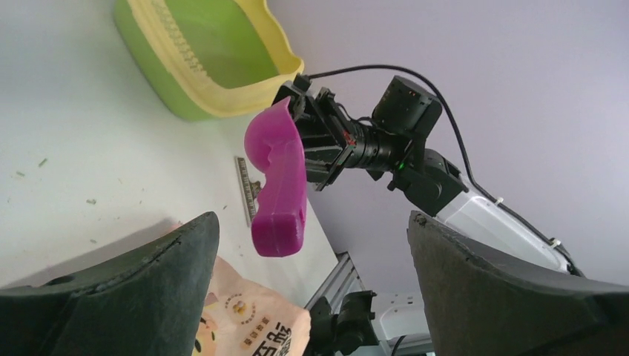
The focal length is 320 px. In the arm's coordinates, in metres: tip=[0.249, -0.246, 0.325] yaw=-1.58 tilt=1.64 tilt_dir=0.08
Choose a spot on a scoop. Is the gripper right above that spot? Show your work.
Scoop: pixel (274, 147)
Spot straight below the gripper: (306, 219)
Gap right in the image ≈ 0.005 m (as if seen from straight overhead; perspective puts the point's pixel left of the landing spot)
Gap up in the image ≈ 0.086 m
Image right, in the arm's axes = (cos(yaw), sin(yaw)) = (cos(-1.58), sin(-1.58)) = (-0.009, -1.000)
Image up, in the arm's axes = (-sin(yaw), cos(yaw)) = (1.000, -0.009)
Move = gap right × image right + gap up × image up = 0.005 × (-0.009, -1.000) + 0.086 × (1.000, -0.009) = (0.086, -0.006) m
New position = tip + move = (0.249, -0.246) + (0.086, -0.006) = (0.335, -0.252) m
Distance to move = √(0.086² + (-0.006)²) = 0.086 m
Lined up (within 0.02 m)? 0.086 ≥ 0.02, so no
